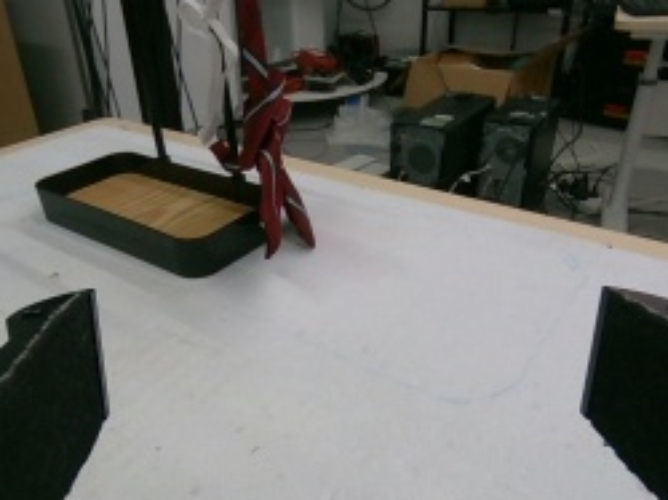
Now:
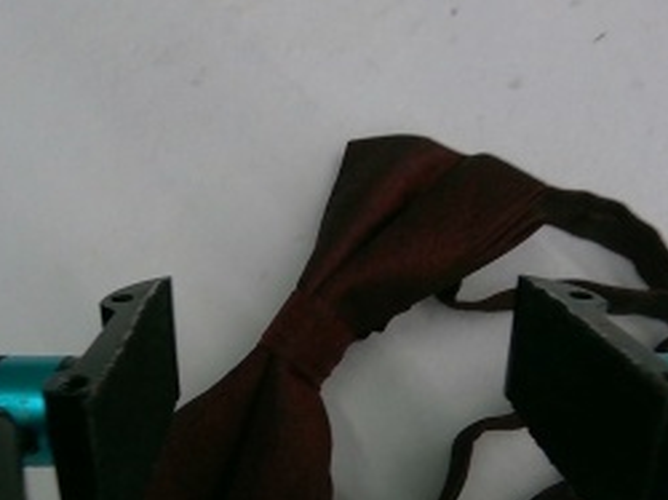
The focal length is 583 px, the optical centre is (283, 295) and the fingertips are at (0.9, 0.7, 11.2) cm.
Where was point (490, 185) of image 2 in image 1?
out of view
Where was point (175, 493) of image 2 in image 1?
out of view
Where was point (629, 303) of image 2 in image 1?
out of view
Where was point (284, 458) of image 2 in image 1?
out of view
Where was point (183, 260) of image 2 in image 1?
out of view
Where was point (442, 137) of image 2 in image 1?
out of view
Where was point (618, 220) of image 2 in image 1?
out of view
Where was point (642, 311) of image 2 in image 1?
out of view
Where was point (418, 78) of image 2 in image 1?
[125, 499]
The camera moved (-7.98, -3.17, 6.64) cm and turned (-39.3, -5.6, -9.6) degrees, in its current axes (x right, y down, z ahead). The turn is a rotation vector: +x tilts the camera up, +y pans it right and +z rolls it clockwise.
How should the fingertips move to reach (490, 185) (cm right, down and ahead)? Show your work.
Same point in image 1: out of view, so can't triangulate
Estimated depth: about 12.8 cm
Right of the camera = (x - centre x) * depth / focal length = (490 - 283) * 12.8 / 583 = 4.5 cm
Down from the camera = (y - centre y) * depth / focal length = (185 - 295) * 12.8 / 583 = -2.4 cm
Offset = (right, down, depth) - fingertips = (4.5, -2.4, 12.8) - (0.9, 0.7, 11.2) = (3.6, -3.1, 1.6) cm
Between the fingers? no
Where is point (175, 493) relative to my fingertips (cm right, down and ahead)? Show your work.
Same point in image 1: out of view, so can't triangulate
Estimated depth: about 11.4 cm
Right of the camera = (x - centre x) * depth / focal length = (175 - 283) * 11.4 / 583 = -2.1 cm
Down from the camera = (y - centre y) * depth / focal length = (493 - 295) * 11.4 / 583 = 3.9 cm
Offset = (right, down, depth) - fingertips = (-2.1, 3.9, 11.4) - (0.9, 0.7, 11.2) = (-3.0, 3.2, 0.2) cm
Between the fingers? no
